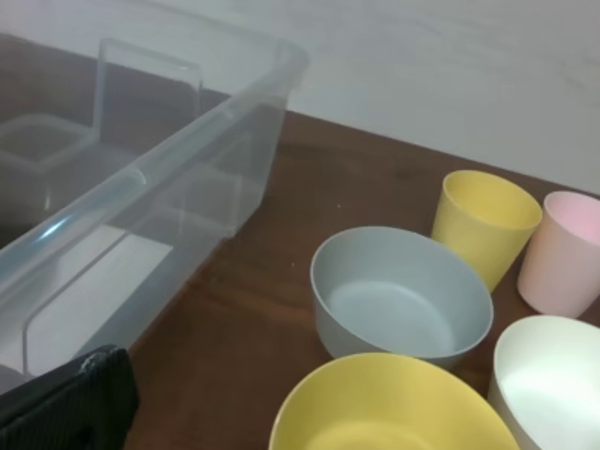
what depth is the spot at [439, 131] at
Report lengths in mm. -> 587 mm
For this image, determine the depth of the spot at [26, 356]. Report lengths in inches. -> 7.9 in
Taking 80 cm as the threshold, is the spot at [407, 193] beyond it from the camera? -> no
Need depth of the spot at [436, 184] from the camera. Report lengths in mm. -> 525 mm
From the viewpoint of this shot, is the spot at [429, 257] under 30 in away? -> yes
